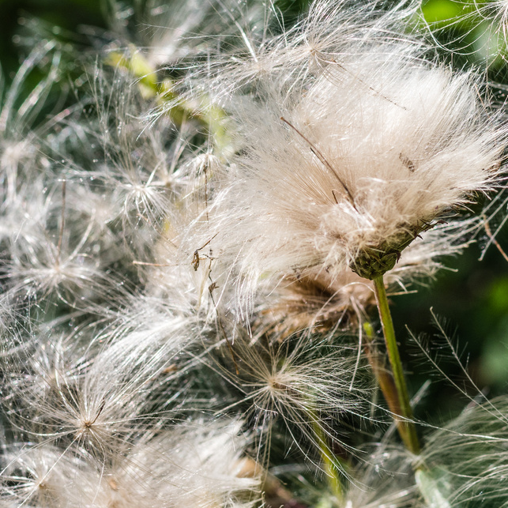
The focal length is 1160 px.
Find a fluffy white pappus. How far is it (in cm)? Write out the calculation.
Position in the image: (355, 170)
Endpoints: (201, 239), (485, 108)
Size in pixels = √((485 - 201)² + (239 - 108)²) = 313 px
Physical size ≈ 3.4 cm
Distance = focal length · physical size / size in pixels = 1160 · 3.4 / 313 = 12.6 cm
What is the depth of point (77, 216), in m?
0.16
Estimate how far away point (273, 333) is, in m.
0.14
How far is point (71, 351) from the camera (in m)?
0.14
